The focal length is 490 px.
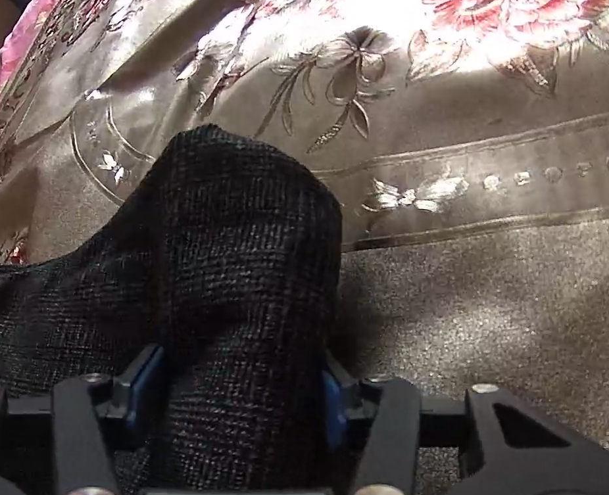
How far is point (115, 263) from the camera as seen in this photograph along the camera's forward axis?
16.5 cm

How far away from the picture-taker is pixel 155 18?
14.72 inches

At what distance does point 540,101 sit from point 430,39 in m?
0.062

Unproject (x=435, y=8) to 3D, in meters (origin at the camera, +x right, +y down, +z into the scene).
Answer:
(0.061, -0.105, 0.194)

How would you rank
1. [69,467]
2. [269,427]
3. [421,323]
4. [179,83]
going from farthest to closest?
[179,83] → [421,323] → [269,427] → [69,467]

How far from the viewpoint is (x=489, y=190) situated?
14.3 cm

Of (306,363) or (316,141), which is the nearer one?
(306,363)

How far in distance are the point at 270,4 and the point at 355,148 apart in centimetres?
16.4

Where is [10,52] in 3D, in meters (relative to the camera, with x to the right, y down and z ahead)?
(-0.570, -0.391, 0.786)

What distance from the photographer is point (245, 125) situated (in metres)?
0.223

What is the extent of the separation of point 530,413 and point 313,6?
0.794 ft

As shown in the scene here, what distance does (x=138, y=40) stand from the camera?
366 mm

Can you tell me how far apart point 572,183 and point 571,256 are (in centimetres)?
2.3

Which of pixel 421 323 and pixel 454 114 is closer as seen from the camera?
pixel 421 323

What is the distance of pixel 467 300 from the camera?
5.23 inches

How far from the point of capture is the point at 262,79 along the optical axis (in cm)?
23.2

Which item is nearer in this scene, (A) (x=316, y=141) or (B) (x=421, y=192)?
(B) (x=421, y=192)

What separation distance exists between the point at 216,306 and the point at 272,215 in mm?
29

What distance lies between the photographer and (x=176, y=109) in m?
0.278

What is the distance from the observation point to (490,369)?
121 millimetres

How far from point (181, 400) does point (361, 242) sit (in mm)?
78

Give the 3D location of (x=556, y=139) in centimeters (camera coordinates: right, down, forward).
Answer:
(8.0, -3.3, 13.7)

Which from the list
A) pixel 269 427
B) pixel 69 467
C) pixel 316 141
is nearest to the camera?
pixel 69 467
